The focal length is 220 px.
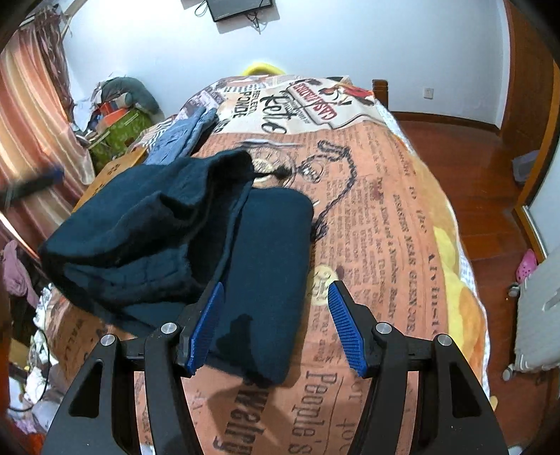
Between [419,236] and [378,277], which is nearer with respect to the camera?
[378,277]

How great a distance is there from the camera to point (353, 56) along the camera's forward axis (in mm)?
1078

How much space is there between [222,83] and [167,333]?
876 mm

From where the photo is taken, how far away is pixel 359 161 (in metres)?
0.300

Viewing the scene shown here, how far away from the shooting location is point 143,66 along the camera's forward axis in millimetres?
1109

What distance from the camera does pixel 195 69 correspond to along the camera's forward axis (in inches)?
47.37

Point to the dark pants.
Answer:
(260, 267)

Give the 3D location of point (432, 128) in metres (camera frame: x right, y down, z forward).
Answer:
(1.168, -0.756, 1.238)

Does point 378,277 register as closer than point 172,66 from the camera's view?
Yes

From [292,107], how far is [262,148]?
0.215 metres

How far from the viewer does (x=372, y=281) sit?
188 mm

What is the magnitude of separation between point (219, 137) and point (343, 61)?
129.4 centimetres

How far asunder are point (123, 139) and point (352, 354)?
1803 millimetres

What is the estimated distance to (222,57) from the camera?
1.141 m

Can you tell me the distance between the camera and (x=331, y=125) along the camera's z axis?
39.9 centimetres

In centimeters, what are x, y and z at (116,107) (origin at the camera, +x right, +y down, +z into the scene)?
(-127.5, -96.1, 116.5)

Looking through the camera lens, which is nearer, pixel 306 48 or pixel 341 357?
pixel 341 357

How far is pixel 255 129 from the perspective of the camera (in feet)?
1.434

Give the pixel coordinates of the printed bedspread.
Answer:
(387, 217)
